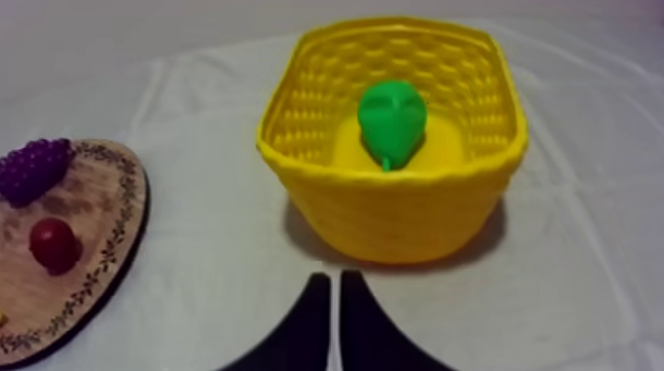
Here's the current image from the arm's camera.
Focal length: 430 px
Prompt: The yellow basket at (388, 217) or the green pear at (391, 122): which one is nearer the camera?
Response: I'd say the yellow basket.

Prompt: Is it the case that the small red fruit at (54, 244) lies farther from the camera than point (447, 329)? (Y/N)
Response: Y

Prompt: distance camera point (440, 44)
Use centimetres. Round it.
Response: Around 38 centimetres.

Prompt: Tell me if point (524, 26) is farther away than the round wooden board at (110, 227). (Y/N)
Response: Y

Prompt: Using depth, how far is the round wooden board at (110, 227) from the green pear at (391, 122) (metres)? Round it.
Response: 0.28 metres

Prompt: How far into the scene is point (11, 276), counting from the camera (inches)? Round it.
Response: 13 inches, roughly.

